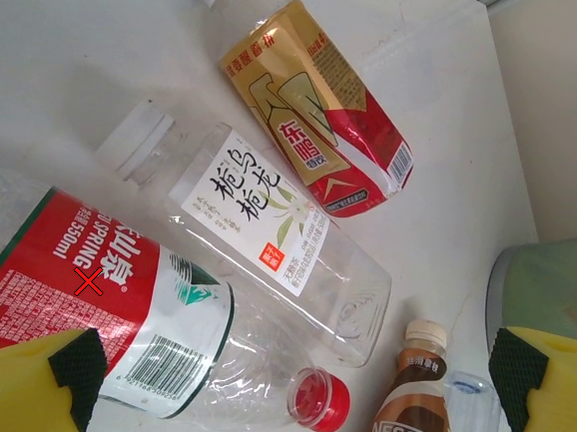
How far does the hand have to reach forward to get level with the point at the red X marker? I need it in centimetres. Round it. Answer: 5 cm
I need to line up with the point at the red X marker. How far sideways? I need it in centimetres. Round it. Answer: 7 cm left
